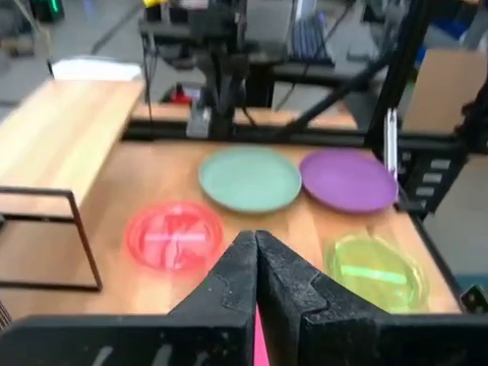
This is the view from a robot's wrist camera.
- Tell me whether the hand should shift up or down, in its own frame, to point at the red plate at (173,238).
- down
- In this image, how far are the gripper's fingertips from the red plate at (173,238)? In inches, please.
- roughly 17.7 inches
